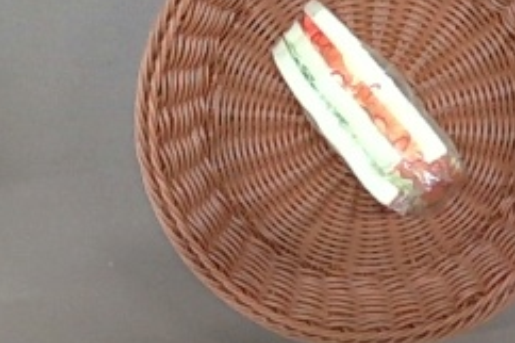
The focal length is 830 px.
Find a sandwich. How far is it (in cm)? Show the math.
Pixel: (362, 101)
Edge pixels: (324, 139), (397, 80)
Size in the image = sqrt((397 - 324)**2 + (139 - 80)**2) = 94 px
True size ~ 5.3 cm
Depth = focal length * true size / size in the image = 830 * 5.3 / 94 = 46.8 cm
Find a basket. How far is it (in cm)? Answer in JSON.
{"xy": [205, 190], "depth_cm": 55.6}
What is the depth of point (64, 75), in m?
0.559
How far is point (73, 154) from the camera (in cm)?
57.2
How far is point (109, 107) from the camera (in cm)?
56.5
